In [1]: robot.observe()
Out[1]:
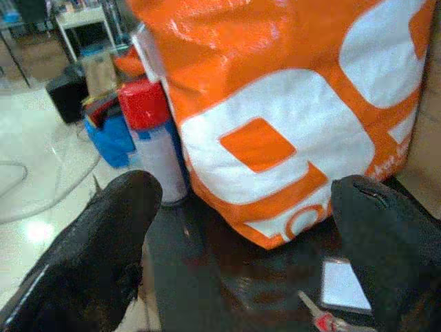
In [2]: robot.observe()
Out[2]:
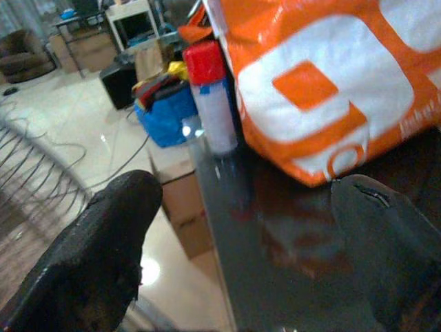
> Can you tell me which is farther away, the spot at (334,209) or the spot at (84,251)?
The spot at (334,209)
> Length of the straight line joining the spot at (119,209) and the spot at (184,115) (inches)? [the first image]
8.9 inches
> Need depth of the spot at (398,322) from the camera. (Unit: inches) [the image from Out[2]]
2.6 inches
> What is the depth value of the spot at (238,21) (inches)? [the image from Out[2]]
12.6 inches
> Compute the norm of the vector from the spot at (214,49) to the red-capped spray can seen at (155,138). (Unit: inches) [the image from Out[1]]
6.6 inches
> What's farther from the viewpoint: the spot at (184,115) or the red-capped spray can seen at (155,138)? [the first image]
The red-capped spray can seen at (155,138)
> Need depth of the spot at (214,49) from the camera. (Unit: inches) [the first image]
9.2 inches
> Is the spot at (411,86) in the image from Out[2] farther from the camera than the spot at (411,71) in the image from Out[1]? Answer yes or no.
Yes
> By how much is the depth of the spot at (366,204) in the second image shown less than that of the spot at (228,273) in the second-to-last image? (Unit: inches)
10.4 inches
